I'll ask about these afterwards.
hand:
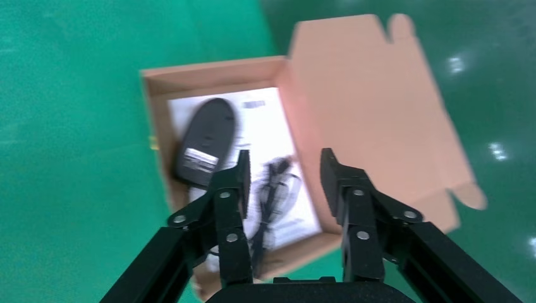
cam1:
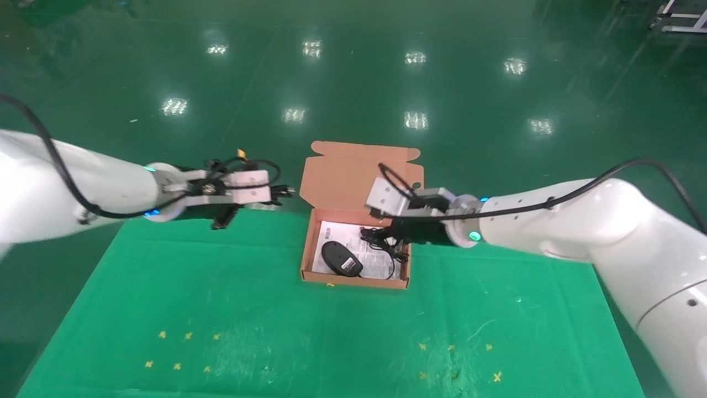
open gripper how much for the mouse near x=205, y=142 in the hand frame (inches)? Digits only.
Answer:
2.1
